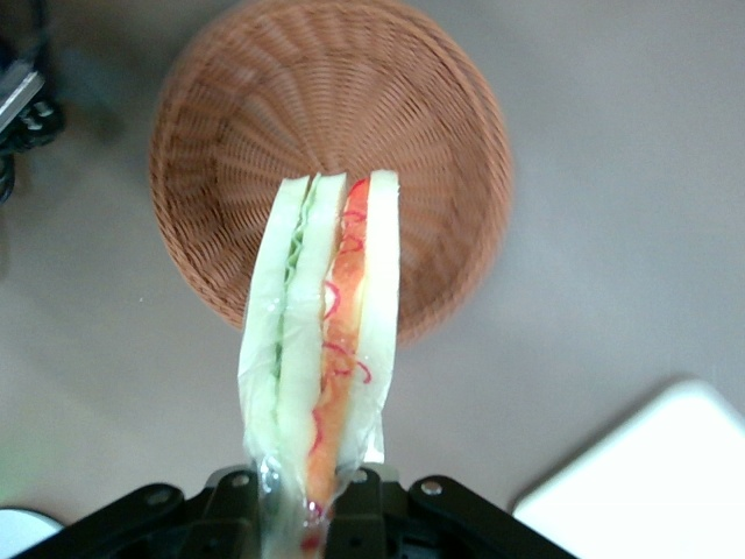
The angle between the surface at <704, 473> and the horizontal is 0 degrees.
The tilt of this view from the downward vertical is 18 degrees.
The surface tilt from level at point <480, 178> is 60 degrees.
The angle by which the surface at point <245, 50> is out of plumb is 36 degrees.
